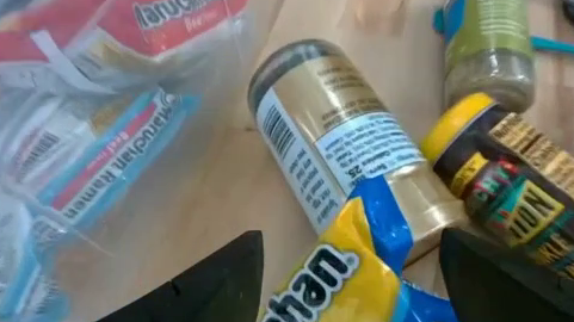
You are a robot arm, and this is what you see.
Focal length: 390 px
Input: If a push sent the gold can at (338, 140) sliding away from the yellow lid at (458, 124), which direction would it head from the camera's viewpoint, right or left?
Output: left
Input: Which direction of camera yaw, left or right, would bring the yellow lid at (458, 124) closer to the middle of the image?
Output: right
Input: Suppose wrapping paper unrolled sideways across the frame reached the pale spice jar at (487, 32) first and the gold can at (338, 140) second. Which edge, left or right, did it start at?
Output: right
Input: Suppose the gripper grabbed at its current spot and missed the pale spice jar at (487, 32); from the camera's view, was the miss to the left or right of the pale spice jar at (487, 32)?
Output: left
